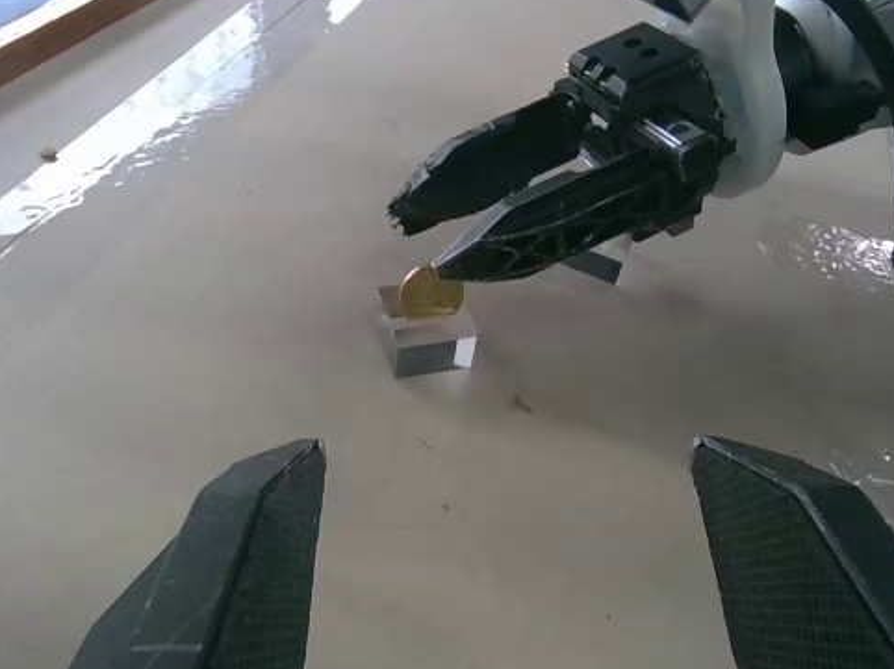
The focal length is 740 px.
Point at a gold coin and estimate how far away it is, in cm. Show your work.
Position in the image: (427, 297)
Edge pixels: (399, 291), (462, 291)
Span in pixels = 462 - 399 = 63 px
Real span ≈ 2.2 cm
Distance from the camera = focal length × real span / span in pixels = 740 × 2.2 / 63 = 25.8 cm
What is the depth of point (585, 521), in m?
0.221
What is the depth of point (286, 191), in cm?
31.3
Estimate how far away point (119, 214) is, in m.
0.292
